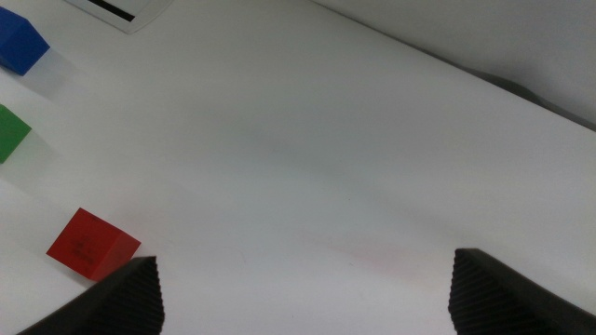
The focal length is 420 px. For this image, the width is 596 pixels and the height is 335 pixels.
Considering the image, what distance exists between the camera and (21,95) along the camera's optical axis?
49.1 cm

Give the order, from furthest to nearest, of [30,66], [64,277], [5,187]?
[30,66] > [5,187] > [64,277]

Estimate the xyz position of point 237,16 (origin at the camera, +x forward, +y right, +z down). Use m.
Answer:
(0.546, -0.079, -0.195)

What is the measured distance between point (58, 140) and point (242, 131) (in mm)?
203

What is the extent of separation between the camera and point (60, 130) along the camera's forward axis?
1.554 ft

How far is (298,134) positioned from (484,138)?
0.213m

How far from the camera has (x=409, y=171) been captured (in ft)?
1.530

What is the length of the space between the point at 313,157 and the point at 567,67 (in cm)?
30.1

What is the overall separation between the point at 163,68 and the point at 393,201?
1.025 feet

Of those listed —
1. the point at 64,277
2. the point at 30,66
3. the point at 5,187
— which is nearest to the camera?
the point at 64,277

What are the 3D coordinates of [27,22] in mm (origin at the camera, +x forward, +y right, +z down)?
(473, -303, -161)

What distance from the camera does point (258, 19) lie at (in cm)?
54.6

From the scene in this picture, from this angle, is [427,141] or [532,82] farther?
[532,82]

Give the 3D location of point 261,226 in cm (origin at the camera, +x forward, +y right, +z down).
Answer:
(43.7, -3.8, 6.2)

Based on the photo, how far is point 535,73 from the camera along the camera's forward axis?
1.646ft

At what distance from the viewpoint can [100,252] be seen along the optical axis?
365 mm

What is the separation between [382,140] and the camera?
0.481m

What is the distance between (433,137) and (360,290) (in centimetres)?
19.4

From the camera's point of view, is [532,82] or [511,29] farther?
[532,82]

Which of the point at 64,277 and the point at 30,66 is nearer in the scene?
the point at 64,277

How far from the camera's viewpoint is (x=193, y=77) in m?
0.505

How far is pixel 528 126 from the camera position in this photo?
1.611 ft

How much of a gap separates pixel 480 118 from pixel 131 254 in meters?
0.410
